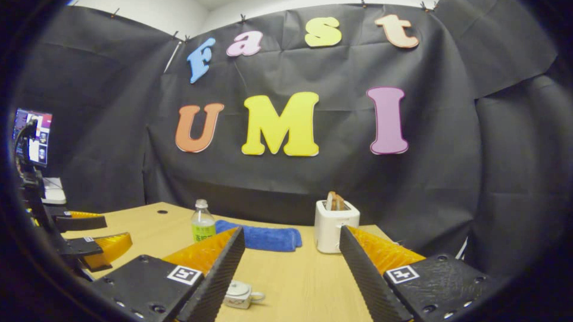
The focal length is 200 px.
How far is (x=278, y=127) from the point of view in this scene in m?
0.813

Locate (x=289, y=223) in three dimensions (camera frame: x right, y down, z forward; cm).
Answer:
(1.3, 31.3, 80.4)

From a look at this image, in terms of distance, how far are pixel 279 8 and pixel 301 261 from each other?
85.26 inches

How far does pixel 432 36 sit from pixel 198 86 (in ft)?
4.495

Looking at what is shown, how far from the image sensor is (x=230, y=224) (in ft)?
2.402

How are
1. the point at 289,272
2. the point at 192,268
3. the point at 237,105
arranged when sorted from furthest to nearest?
1. the point at 237,105
2. the point at 289,272
3. the point at 192,268

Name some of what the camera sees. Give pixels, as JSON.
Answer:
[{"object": "teapot", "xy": [240, 293]}]

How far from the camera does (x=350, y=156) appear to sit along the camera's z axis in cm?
71.3

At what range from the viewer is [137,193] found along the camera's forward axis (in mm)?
917

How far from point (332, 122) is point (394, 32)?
26.60 inches

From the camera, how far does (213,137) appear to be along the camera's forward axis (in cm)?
89.5

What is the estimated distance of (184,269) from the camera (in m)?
0.072

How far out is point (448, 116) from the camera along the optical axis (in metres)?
0.553

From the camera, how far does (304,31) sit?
0.829 metres

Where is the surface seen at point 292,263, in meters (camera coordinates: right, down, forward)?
(0.013, 0.342, 0.489)

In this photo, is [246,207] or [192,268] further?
[246,207]

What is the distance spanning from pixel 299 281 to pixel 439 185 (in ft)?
2.076

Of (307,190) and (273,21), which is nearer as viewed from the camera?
(307,190)
